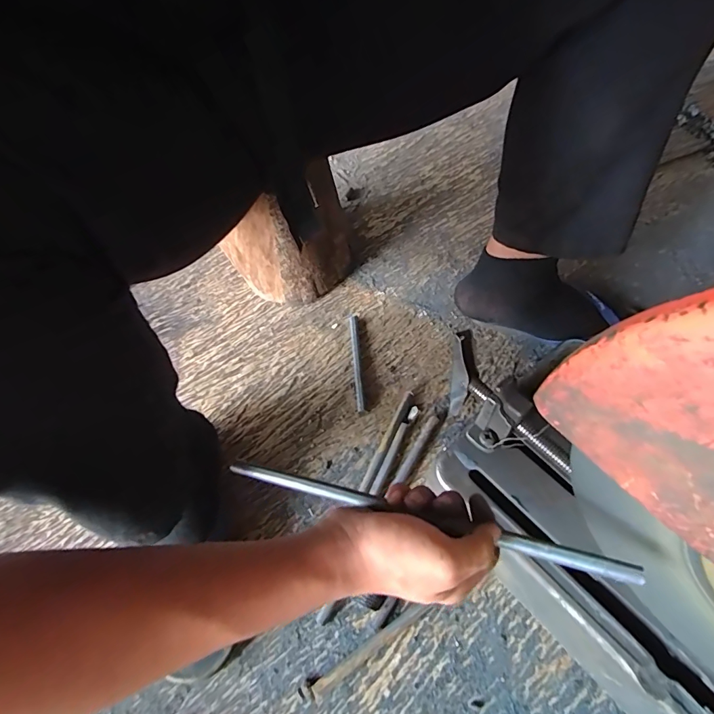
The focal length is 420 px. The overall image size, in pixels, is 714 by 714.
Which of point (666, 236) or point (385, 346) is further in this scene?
point (666, 236)

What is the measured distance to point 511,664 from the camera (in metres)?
0.39

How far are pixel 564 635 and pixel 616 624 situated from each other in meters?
0.06

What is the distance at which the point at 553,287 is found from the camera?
51.9cm

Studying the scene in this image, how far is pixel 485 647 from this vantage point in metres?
0.40

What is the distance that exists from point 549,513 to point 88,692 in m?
0.37

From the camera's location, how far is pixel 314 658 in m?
0.40

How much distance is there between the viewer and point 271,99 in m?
0.36

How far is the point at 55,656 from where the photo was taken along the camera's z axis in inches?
6.32

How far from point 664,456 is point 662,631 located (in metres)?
0.26

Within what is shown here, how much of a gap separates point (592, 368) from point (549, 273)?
0.35 m

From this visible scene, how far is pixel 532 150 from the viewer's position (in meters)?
0.39

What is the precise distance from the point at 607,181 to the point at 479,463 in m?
0.28

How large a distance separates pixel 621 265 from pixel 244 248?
1.843 feet

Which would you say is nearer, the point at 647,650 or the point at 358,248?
the point at 647,650

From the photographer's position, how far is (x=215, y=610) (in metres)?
0.20

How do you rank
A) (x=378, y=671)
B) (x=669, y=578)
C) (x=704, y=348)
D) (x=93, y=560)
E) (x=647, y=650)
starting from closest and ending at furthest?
(x=704, y=348)
(x=93, y=560)
(x=669, y=578)
(x=647, y=650)
(x=378, y=671)

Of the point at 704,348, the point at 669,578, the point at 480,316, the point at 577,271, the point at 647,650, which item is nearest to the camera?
the point at 704,348

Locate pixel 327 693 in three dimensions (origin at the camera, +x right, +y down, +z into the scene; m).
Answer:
(-0.027, 0.308, 0.383)

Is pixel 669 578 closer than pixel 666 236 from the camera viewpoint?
Yes

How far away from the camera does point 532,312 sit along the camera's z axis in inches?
20.66

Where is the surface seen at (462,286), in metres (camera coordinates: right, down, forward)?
(0.143, -0.095, 0.567)

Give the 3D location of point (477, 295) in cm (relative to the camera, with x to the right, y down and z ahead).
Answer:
(15.9, -8.1, 55.2)
